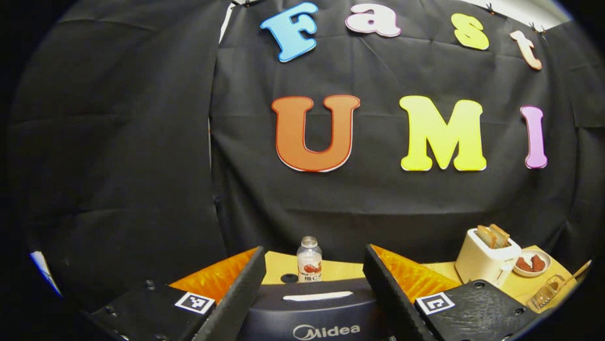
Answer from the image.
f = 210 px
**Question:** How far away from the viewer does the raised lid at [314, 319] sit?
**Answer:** Estimated at 8.7cm.

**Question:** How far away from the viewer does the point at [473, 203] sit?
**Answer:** Estimated at 55.3cm.

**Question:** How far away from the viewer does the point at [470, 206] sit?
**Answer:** Estimated at 55.7cm.

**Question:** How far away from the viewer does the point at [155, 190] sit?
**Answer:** Estimated at 57.4cm.

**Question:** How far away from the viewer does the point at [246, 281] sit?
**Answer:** Estimated at 9.5cm.

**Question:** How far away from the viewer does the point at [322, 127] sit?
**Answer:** Estimated at 70.0cm.

